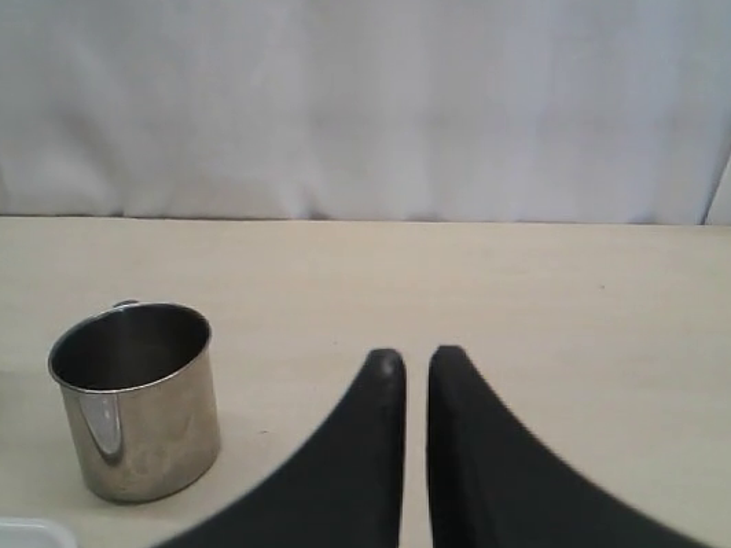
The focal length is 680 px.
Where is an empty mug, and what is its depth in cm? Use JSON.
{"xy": [139, 400], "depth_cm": 35.0}
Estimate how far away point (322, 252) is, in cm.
66.1
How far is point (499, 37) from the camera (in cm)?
63.6
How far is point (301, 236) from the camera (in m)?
0.691
